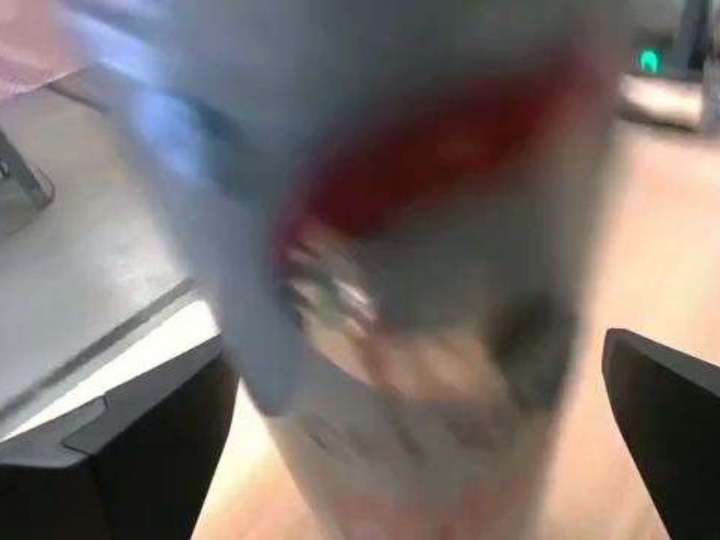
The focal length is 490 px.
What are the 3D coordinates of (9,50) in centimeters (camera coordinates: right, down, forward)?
(-269.8, -169.4, 377.3)

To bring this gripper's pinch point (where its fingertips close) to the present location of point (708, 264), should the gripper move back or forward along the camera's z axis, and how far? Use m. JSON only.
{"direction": "forward", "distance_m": 0.095}

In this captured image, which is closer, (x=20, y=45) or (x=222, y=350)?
(x=222, y=350)

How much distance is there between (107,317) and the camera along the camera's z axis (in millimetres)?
1786

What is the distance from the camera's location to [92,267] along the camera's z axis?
2036mm

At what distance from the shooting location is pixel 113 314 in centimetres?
178.8

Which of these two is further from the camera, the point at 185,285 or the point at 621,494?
the point at 185,285

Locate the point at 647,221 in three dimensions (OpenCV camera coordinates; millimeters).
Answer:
(139, -24, 231)

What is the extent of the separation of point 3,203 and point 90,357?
1527 millimetres

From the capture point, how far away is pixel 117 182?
2.597 metres

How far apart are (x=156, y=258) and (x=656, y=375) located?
2.125 meters

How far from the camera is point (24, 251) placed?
222.0 cm

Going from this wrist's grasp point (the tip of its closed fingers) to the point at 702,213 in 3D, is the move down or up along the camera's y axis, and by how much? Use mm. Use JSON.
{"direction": "up", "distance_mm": 47}

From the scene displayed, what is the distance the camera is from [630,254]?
0.710 ft

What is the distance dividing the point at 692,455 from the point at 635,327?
0.400 ft

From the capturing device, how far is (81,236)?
2.238m

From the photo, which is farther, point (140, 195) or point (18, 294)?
point (140, 195)

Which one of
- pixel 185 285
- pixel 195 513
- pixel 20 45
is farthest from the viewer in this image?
pixel 20 45

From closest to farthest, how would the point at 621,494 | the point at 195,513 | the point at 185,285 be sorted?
the point at 195,513 < the point at 621,494 < the point at 185,285

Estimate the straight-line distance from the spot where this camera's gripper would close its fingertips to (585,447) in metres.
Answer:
0.084

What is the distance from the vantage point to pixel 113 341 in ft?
5.519

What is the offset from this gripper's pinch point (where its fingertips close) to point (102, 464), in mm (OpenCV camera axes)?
(-45, 5, -48)

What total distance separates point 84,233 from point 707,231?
2493 mm

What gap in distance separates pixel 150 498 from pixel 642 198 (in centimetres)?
25.6

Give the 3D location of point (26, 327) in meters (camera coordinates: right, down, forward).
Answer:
(-1.235, 0.214, 1.806)

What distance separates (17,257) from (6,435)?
41.06 inches

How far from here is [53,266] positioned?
6.858ft
